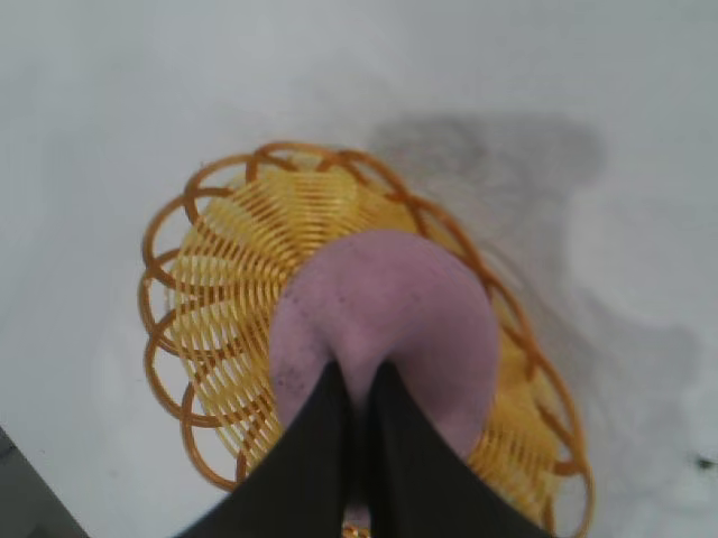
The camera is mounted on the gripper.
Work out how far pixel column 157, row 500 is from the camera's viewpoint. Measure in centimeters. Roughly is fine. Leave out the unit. 27
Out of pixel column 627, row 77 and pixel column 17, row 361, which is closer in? pixel column 627, row 77
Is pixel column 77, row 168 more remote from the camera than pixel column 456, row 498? yes
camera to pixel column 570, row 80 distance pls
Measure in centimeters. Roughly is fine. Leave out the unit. 21
